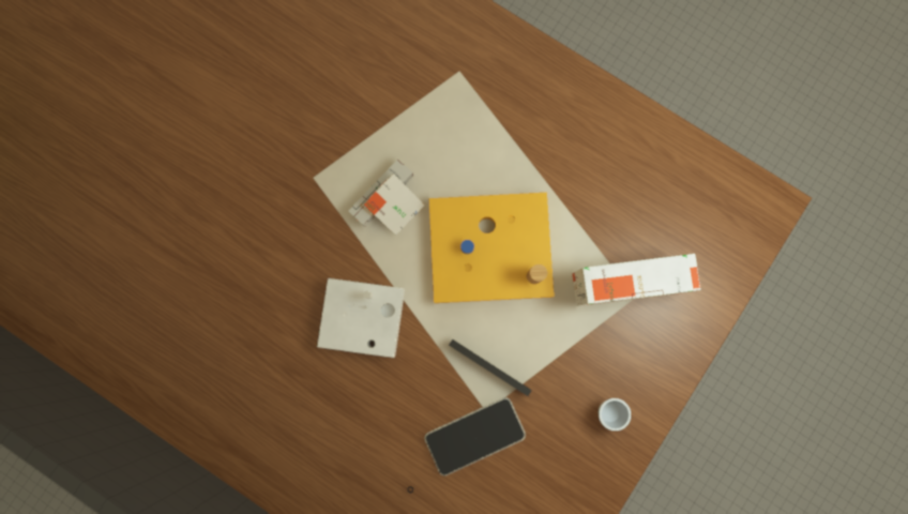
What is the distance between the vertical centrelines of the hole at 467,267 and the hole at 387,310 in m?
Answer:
0.15 meters
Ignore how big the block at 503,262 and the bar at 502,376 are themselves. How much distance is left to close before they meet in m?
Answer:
0.06 meters
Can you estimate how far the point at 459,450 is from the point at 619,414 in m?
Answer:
0.27 meters
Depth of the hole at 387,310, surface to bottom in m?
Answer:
0.01 meters
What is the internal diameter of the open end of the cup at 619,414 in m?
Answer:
0.04 meters
